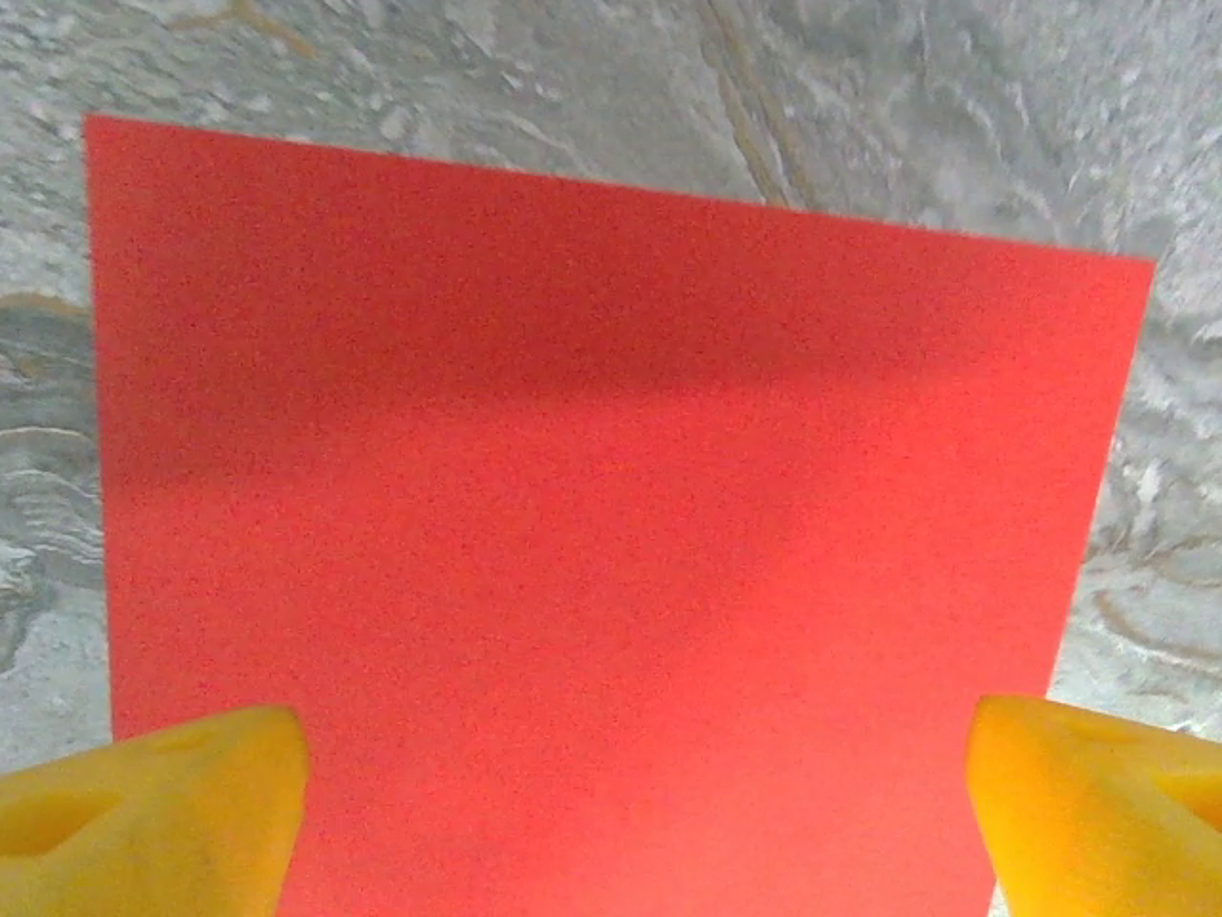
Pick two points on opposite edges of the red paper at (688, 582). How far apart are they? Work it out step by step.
True size ~ 19.7 cm
Opposite edges: (105, 505), (1059, 632)
Size in pixels = sqrt((1059 - 105)**2 + (632 - 505)**2) = 962 px
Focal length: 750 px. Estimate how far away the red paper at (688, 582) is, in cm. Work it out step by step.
Distance = focal length * true size / size in pixels = 750 * 19.7 / 962 = 15.4 cm
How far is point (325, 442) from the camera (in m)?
0.13
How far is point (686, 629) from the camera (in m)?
0.15
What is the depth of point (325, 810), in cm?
14.9
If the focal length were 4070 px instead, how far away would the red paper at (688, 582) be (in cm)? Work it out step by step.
Distance = focal length * true size / size in pixels = 4070 * 19.7 / 962 = 83.3 cm
